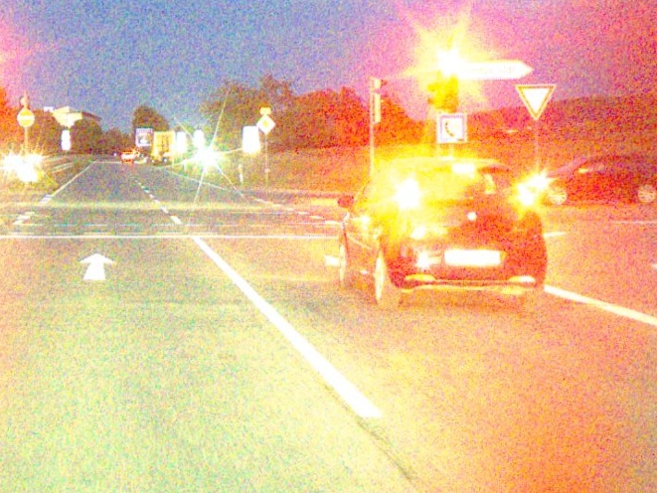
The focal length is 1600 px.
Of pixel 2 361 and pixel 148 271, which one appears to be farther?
pixel 148 271

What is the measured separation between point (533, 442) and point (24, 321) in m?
6.79

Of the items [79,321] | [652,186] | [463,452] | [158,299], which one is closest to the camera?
[463,452]

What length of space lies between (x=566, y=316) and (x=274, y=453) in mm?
8060

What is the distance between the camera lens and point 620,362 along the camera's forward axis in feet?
40.1

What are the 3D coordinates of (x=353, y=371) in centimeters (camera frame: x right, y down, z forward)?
(17, 83, 1137)

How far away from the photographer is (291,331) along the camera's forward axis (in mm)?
13790

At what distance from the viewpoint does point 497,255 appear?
51.6 ft

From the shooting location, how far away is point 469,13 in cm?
3541

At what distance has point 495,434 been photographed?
29.6 ft

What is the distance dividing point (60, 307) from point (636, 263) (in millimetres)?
10100

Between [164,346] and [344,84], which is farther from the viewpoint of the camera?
[344,84]

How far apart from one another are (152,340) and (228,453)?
5.02 m

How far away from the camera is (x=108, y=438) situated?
8625mm

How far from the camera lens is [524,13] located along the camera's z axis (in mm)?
35340

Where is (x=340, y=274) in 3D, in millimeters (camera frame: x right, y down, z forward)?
(137, 336, 20628)

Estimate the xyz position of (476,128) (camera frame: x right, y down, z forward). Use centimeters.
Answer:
(320, -245, 3546)

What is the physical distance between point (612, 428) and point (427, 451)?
1450 mm

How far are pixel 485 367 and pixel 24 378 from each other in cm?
337

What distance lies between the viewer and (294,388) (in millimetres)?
10588

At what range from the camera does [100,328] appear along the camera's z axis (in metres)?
14.0

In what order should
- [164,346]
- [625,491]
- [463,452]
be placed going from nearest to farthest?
1. [625,491]
2. [463,452]
3. [164,346]

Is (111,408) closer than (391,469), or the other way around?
(391,469)
